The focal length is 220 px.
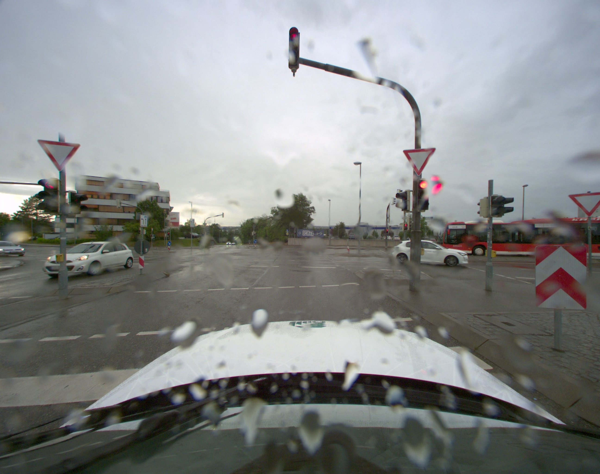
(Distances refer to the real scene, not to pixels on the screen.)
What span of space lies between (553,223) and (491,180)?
58.4ft

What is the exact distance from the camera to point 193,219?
38999mm

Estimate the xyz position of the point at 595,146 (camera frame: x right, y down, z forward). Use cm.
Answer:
(327, -98, 252)

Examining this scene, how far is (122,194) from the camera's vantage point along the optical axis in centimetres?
5741

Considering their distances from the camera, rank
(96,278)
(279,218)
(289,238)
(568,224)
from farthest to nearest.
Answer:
(279,218) → (289,238) → (568,224) → (96,278)

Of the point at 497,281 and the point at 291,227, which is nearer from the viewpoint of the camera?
the point at 497,281

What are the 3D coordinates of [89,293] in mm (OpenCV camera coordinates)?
(-6066, 1606, 6328)

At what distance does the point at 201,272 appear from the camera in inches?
414

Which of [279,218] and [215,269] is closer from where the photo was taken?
[215,269]

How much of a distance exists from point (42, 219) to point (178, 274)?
11025cm

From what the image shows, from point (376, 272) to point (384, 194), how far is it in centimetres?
326

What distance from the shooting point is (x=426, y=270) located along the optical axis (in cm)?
1048

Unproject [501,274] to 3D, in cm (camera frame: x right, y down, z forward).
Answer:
(260, 51, 295)

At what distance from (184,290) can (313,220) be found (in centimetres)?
4312

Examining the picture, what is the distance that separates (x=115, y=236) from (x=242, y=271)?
64.7 metres

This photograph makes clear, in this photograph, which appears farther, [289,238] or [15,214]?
[15,214]

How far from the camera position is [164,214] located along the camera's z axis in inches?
2204

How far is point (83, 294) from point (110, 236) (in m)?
59.8

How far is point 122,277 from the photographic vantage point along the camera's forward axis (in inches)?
334

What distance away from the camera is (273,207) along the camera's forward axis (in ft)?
193

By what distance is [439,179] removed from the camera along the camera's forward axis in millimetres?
6087

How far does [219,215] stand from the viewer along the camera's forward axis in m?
42.1

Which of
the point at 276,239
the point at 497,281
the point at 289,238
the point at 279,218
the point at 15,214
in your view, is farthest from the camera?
the point at 15,214
